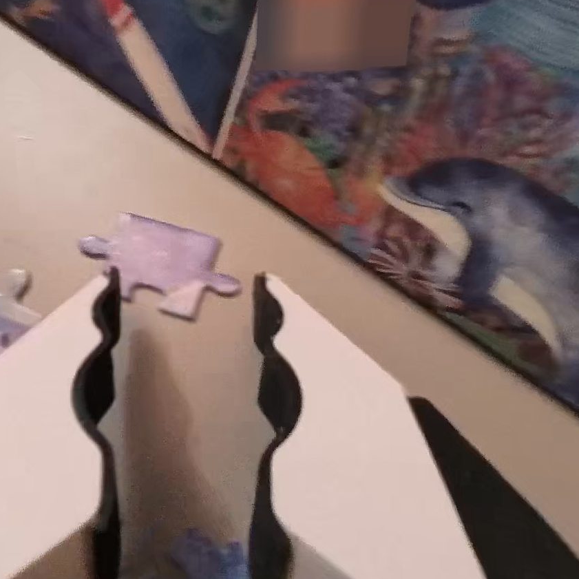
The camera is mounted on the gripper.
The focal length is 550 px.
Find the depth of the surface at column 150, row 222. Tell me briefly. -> The surface at column 150, row 222 has a depth from the camera of 17.1cm.
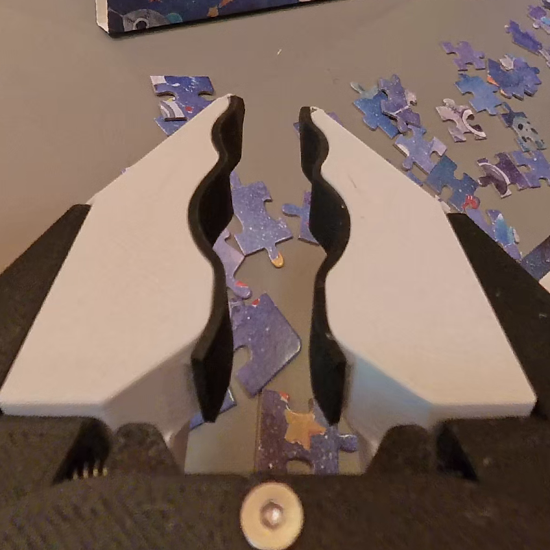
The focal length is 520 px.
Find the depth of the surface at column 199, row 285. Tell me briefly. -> The surface at column 199, row 285 has a depth from the camera of 8.2cm.
